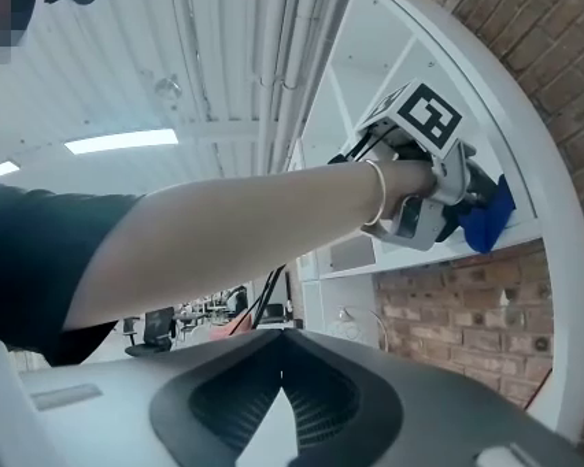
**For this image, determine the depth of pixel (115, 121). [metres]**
~1.71 m.

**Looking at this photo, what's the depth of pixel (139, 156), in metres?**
~2.39 m.

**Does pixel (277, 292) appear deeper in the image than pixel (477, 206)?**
Yes.

